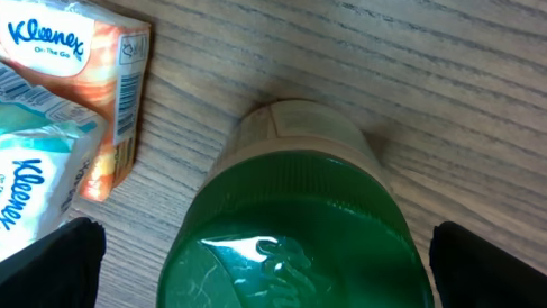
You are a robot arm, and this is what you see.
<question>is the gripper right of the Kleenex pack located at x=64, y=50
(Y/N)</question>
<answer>Y</answer>
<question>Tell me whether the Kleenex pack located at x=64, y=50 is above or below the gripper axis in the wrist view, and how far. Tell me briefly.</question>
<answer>Jog 1.3 inches up.</answer>
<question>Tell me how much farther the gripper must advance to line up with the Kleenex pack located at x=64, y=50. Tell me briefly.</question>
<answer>It's 2.3 inches.</answer>
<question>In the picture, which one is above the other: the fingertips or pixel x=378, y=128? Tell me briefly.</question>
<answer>Pixel x=378, y=128 appears above the fingertips in the picture.</answer>
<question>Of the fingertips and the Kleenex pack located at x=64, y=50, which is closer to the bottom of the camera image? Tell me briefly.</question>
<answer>The fingertips are closer to the bottom edge than the Kleenex pack located at x=64, y=50.</answer>
